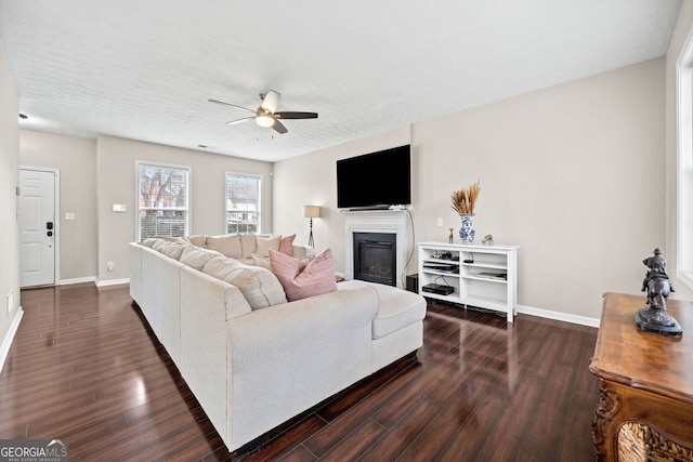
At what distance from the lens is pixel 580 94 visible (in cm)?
317

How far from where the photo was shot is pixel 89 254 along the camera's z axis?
220 inches

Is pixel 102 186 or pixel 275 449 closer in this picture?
pixel 275 449

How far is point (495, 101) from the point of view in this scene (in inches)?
147

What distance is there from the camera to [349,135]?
17.3ft

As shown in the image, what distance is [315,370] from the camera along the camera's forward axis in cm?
169

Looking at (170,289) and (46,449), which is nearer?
(46,449)

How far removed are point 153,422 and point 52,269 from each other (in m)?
5.40

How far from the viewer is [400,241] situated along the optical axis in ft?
15.7

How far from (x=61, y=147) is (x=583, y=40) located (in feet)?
25.0

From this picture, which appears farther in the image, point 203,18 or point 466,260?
point 466,260

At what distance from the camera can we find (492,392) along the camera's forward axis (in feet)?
6.41

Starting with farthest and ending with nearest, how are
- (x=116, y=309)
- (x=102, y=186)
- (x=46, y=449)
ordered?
(x=102, y=186), (x=116, y=309), (x=46, y=449)

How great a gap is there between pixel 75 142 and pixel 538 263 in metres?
7.74

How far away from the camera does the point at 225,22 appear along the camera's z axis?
2281mm

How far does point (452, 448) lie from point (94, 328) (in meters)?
3.55

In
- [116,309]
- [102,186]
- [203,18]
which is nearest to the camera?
[203,18]

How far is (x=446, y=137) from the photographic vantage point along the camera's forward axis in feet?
13.9

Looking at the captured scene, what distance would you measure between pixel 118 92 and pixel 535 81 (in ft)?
15.7

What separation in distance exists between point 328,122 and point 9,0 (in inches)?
129

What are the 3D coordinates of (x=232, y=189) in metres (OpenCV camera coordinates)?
(-2.70, -0.97, 6.96)

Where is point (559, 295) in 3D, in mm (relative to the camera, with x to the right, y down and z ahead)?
(2410, 736, 3338)

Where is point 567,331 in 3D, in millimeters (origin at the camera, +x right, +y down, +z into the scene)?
(2238, 1018, 2979)
